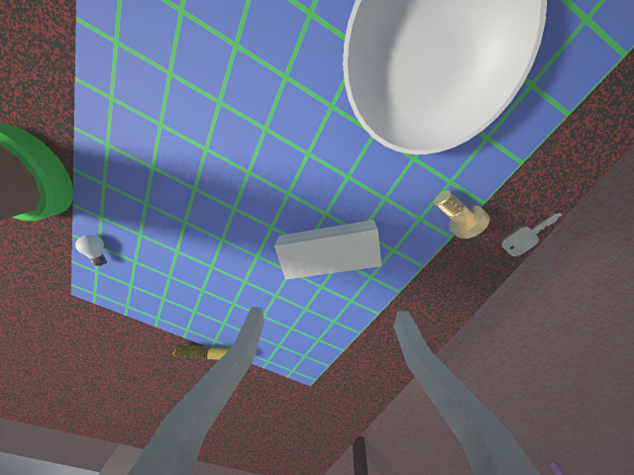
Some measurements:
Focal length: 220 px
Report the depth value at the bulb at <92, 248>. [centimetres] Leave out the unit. 23.9
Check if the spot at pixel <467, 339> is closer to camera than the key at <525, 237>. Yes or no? No.
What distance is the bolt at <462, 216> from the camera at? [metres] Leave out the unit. 0.193
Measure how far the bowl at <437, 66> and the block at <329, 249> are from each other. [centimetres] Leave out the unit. 16.6
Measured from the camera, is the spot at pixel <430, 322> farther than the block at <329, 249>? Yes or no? Yes.
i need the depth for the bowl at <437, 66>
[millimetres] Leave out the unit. 163
